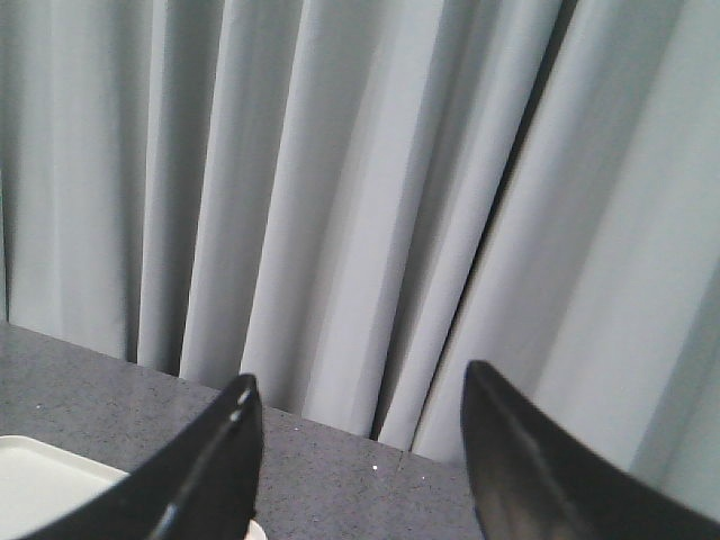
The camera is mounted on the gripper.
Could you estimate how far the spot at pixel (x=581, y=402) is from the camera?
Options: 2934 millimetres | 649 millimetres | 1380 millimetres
649 millimetres
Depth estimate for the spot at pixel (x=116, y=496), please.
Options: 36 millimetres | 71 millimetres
71 millimetres
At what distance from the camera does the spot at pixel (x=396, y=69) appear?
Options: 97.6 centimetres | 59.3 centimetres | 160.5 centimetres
59.3 centimetres
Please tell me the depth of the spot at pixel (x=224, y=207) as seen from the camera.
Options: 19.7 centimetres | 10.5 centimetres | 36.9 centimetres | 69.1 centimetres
69.1 centimetres
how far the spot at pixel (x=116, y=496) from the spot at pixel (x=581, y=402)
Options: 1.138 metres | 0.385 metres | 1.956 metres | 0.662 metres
0.662 metres
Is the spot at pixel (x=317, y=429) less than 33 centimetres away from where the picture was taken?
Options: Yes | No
No
